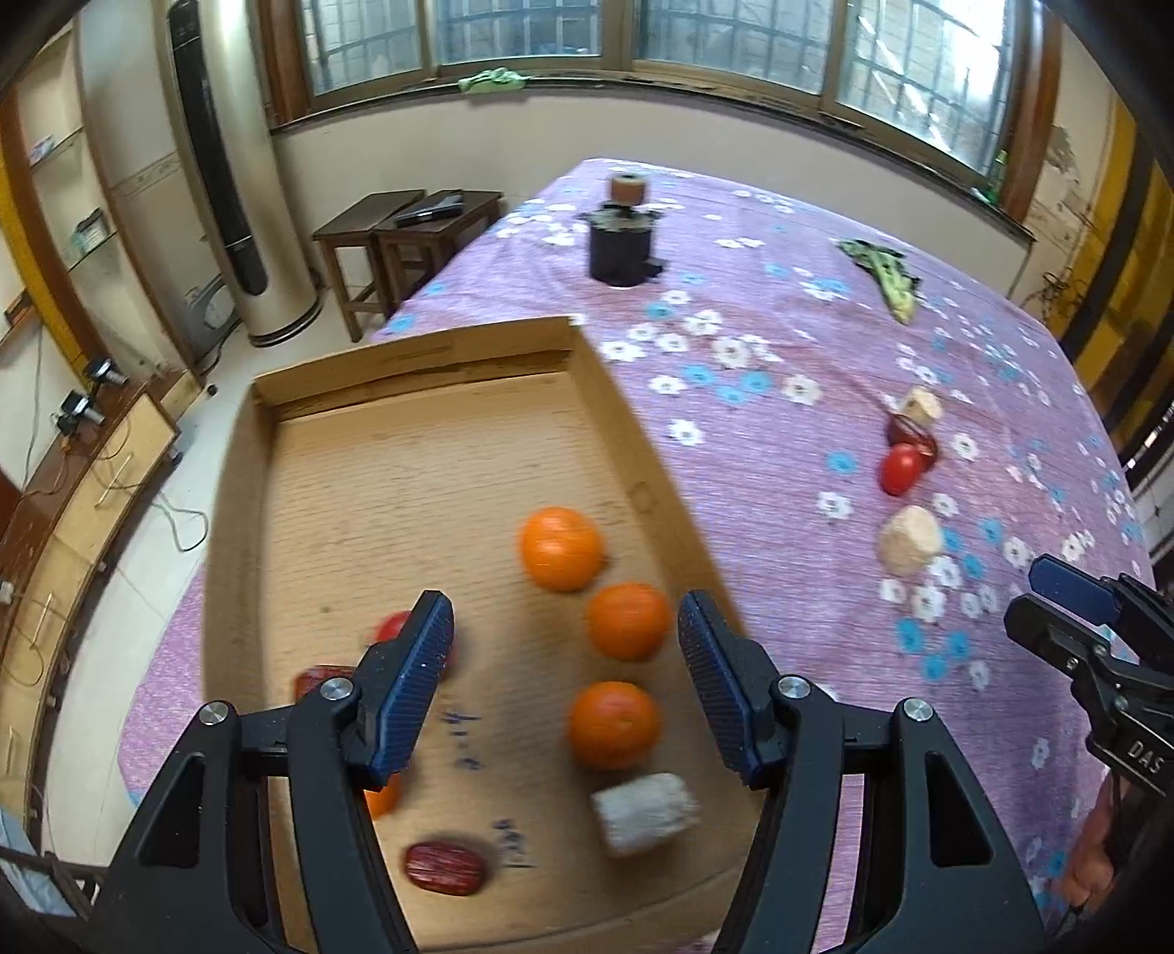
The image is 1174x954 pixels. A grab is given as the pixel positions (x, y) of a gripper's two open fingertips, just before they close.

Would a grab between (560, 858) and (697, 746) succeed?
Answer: Yes

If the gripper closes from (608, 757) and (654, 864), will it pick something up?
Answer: No

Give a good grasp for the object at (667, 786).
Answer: [[568, 832], [703, 784]]

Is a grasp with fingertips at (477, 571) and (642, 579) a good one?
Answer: No

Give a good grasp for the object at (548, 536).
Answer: [[547, 643], [561, 489]]

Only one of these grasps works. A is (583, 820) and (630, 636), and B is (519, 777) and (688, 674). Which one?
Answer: B

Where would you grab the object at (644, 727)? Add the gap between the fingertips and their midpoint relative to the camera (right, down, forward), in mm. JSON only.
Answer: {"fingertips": [[531, 728], [684, 721]], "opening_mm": 60, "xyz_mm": [17, 94, 155]}

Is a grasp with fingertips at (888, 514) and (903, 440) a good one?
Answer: No

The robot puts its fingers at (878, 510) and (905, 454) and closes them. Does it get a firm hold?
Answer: No

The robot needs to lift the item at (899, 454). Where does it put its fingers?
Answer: [[868, 451], [919, 503]]

